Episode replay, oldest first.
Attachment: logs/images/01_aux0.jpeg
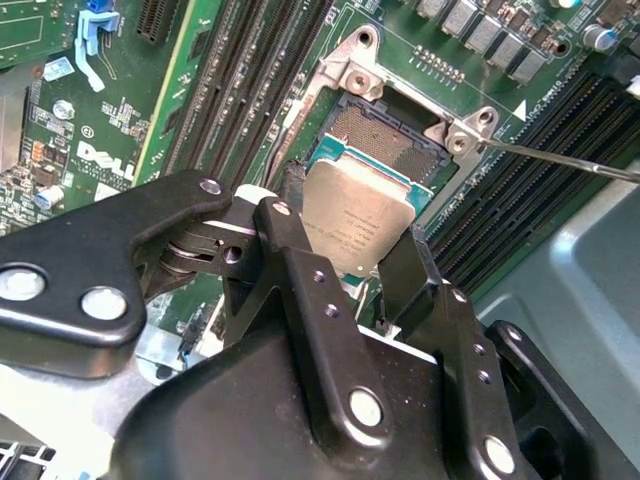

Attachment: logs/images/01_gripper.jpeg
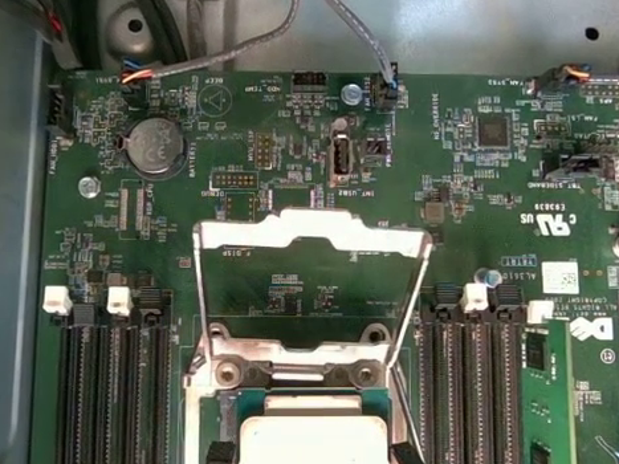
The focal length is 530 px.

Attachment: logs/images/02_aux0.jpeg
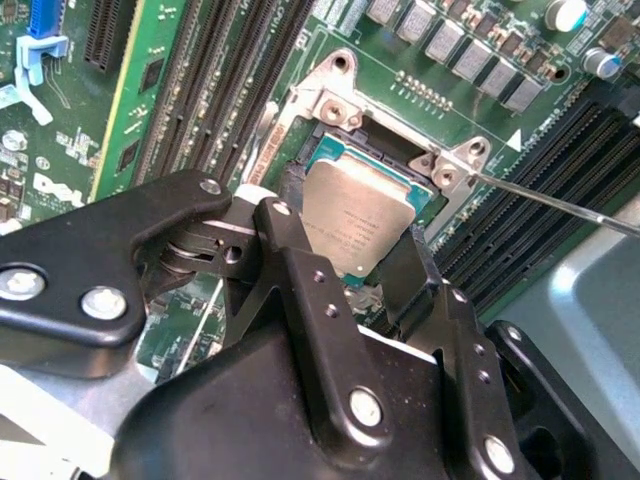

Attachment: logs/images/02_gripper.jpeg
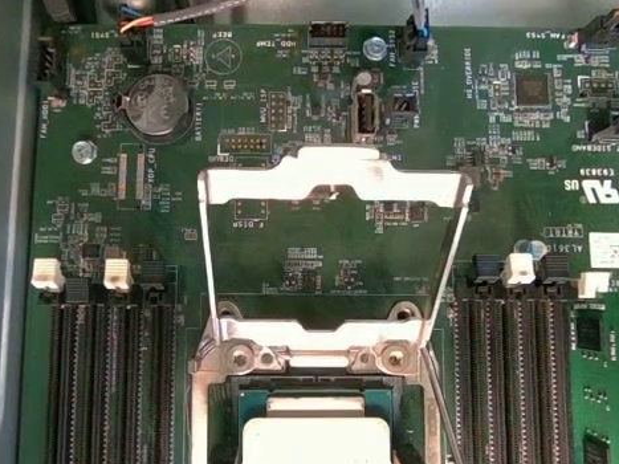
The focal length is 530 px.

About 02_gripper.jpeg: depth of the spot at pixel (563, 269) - 15.1 centimeters.
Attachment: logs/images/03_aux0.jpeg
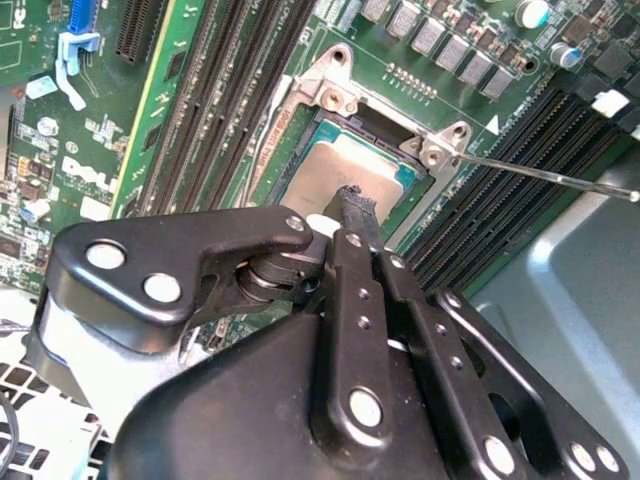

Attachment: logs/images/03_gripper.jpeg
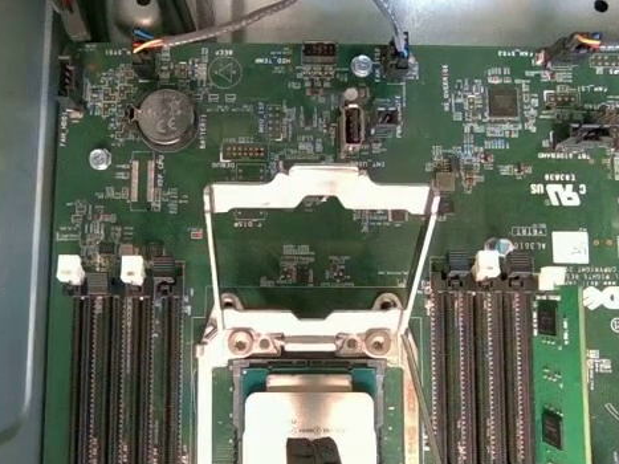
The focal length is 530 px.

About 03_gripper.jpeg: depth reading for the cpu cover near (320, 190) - 13.2 centimeters.
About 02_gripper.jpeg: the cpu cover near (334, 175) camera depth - 11.4 centimeters.
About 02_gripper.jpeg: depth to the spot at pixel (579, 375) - 15.5 centimeters.
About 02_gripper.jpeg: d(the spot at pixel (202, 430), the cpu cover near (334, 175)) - 9.0 centimeters.
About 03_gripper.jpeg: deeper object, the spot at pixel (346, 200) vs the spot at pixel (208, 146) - The spot at pixel (208, 146).
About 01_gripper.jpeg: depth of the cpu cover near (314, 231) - 12.9 centimeters.
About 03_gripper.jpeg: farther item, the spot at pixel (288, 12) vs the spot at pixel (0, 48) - The spot at pixel (288, 12).
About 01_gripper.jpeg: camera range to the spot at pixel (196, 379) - 17.5 centimeters.
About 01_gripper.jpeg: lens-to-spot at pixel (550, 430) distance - 16.0 centimeters.
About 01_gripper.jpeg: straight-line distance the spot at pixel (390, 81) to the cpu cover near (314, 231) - 7.1 centimeters.
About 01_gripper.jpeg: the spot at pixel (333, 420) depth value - 14.5 centimeters.
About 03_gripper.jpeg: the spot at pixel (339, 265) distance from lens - 18.5 centimeters.
